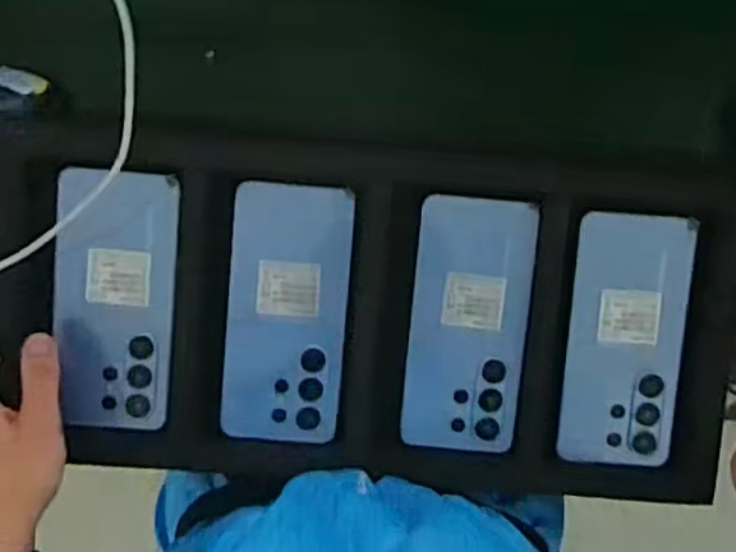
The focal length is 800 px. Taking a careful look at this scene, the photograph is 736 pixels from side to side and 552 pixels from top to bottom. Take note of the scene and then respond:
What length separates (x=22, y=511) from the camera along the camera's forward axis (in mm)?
451

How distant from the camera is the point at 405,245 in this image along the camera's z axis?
521mm

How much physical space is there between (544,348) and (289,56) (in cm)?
25.2

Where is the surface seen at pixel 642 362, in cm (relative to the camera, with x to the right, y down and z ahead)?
(18.1, 5.7, 52.4)

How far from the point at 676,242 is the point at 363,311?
0.690 ft

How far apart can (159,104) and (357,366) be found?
209 millimetres

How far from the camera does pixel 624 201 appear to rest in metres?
0.517

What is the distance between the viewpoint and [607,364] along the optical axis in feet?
1.727

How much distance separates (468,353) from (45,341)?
27.0 cm

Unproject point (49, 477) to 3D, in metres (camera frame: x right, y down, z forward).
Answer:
(-0.185, 0.117, 0.465)

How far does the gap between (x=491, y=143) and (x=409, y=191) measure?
0.062 meters

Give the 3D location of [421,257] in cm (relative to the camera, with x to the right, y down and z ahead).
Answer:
(3.5, -1.2, 52.2)

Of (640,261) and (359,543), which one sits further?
(640,261)

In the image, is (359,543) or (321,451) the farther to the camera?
(321,451)

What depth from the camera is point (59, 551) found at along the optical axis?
970 mm

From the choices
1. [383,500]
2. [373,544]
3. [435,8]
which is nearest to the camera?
[373,544]

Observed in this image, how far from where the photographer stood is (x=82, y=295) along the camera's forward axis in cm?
52.4

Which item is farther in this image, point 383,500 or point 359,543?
point 383,500

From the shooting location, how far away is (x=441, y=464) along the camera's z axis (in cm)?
53.3

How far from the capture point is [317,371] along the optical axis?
0.526 meters

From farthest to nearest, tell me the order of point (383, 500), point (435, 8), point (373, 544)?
point (435, 8) → point (383, 500) → point (373, 544)

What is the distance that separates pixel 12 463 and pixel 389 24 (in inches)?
13.61

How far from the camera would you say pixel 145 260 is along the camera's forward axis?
52.1cm
